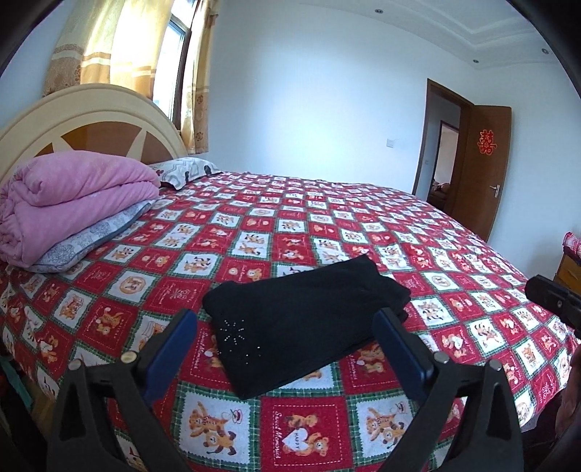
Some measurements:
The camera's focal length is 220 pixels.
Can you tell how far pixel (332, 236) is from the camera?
0.613 meters.
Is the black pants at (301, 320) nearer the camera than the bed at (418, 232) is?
Yes.
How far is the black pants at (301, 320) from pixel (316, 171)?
2.256 meters.
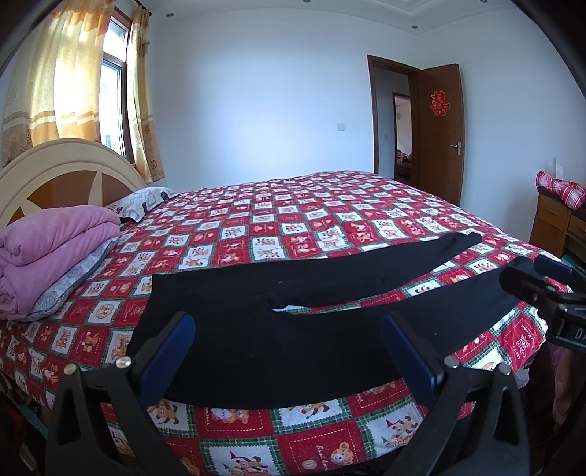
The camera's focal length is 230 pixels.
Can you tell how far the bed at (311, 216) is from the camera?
0.796 meters.
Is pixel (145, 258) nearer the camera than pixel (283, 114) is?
Yes.
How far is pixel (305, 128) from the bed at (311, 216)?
1.873 meters.
